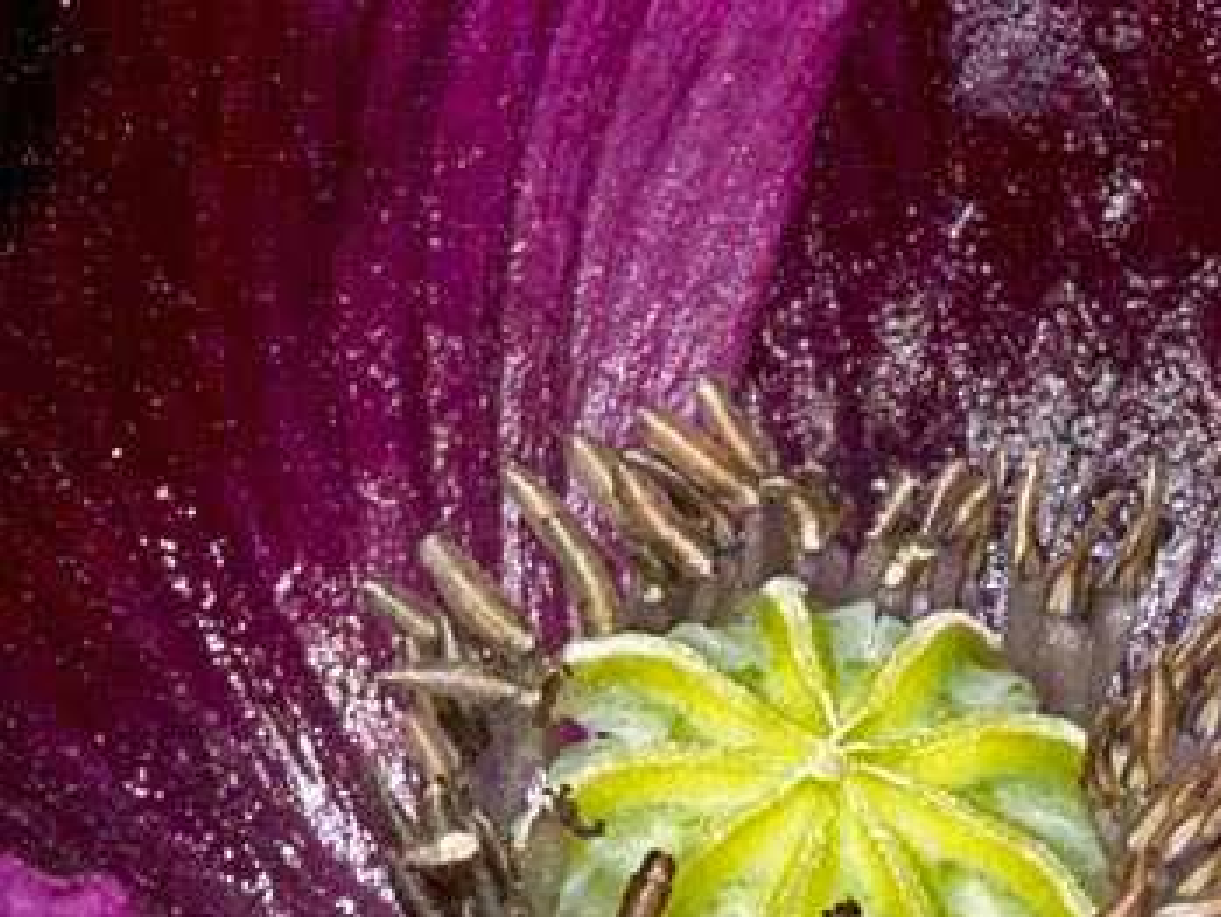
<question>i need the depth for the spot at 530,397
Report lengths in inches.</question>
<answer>6.9</answer>
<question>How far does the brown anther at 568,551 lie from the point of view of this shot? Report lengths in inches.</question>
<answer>6.7</answer>
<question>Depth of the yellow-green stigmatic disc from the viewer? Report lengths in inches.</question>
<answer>6.4</answer>
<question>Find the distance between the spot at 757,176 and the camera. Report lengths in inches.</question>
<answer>6.8</answer>
